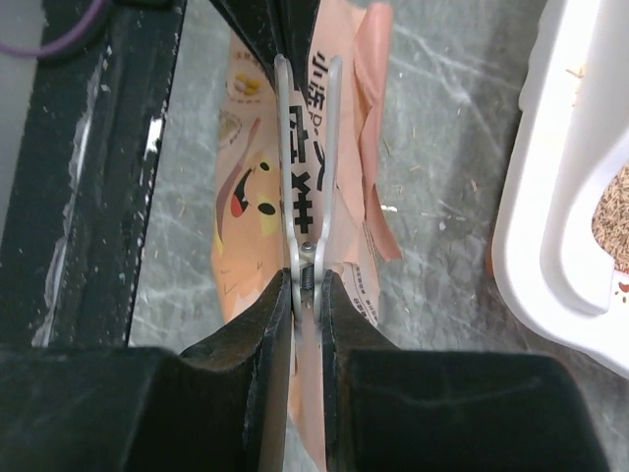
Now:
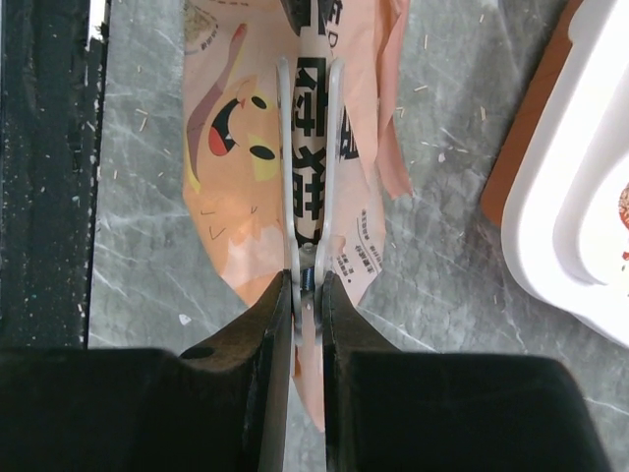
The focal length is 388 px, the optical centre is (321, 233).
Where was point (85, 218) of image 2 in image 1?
[128, 293]
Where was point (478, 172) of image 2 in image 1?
[479, 237]
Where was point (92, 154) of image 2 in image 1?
[139, 238]
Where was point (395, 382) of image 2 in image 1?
on the gripper
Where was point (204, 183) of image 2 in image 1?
[226, 241]
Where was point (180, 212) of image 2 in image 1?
[208, 285]
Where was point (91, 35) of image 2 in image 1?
[149, 148]
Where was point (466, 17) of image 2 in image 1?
[445, 111]
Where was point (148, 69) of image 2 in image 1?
[189, 169]
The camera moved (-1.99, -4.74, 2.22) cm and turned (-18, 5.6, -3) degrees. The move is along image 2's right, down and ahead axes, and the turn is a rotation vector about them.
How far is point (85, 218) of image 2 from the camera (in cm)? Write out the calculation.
In image 1: (128, 293)
Lens distortion: small
With the camera's turn undone = (128, 293) rotated by (18, -5.6, 3) degrees = (77, 158)
Shift in y = 158 - 218 = -60 px
Pixels from centre = 158 - 233 = -75 px
Depth = (focal length * move down - pixels from centre * move ahead) / shift = (388 * (-4.74) - (-75) * 2.22) / (-60) = (-1839.12 - (-166.5)) / (-60) = -1672.62 / (-60) = 27.9 cm
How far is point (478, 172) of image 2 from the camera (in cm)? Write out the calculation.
In image 1: (479, 237)
Lens distortion: small
With the camera's turn undone = (479, 237) rotated by (18, -5.6, 3) degrees = (445, 121)
Shift in y = 121 - 172 = -51 px
Pixels from centre = 121 - 233 = -112 px
Depth = (focal length * move down - pixels from centre * move ahead) / shift = (388 * (-4.74) - (-112) * 2.22) / (-51) = (-1839.12 - (-248.64)) / (-51) = -1590.48 / (-51) = 31.2 cm
